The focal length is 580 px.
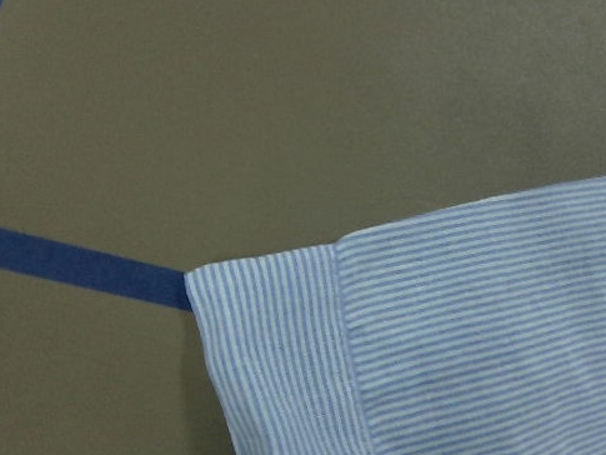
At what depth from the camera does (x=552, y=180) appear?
7.89 inches

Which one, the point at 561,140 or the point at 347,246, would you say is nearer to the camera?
the point at 347,246

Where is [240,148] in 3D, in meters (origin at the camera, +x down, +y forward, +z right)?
(-0.023, 0.171, -0.018)

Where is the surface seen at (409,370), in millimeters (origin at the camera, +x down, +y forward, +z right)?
(42, 171, 31)

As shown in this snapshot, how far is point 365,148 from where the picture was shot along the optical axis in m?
0.18

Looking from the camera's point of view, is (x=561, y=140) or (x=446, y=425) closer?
(x=446, y=425)

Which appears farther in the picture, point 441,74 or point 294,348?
point 441,74

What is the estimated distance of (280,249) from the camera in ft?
0.56

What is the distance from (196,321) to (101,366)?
2.7 cm

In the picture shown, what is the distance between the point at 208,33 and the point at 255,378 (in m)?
0.10

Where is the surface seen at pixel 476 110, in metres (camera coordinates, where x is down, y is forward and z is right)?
(-0.039, 0.195, 0.058)

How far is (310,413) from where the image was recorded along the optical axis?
0.16m

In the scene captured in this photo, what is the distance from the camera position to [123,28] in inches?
6.54

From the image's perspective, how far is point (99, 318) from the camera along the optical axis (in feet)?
0.51

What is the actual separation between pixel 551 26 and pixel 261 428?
0.17 meters

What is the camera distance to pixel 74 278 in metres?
0.15

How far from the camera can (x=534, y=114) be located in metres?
0.20

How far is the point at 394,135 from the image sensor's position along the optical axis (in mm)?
186

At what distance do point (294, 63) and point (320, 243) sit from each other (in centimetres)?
5.6

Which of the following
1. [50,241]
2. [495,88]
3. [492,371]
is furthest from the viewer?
[495,88]

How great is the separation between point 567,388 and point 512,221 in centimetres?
5.6

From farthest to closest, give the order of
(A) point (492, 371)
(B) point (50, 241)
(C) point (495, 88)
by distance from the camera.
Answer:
(C) point (495, 88), (A) point (492, 371), (B) point (50, 241)

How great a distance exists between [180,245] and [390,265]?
63 millimetres
